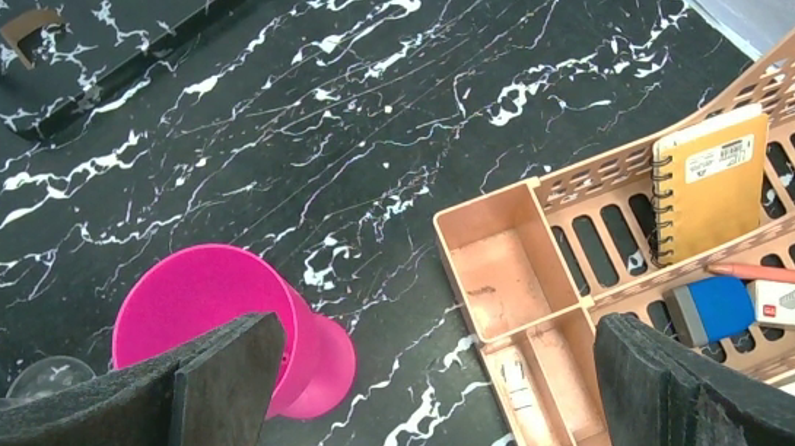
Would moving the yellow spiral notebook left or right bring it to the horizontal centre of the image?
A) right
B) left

B

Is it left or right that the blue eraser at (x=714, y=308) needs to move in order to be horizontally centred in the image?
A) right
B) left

B

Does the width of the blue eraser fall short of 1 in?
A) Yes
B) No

B

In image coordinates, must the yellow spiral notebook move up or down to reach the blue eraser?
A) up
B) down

B

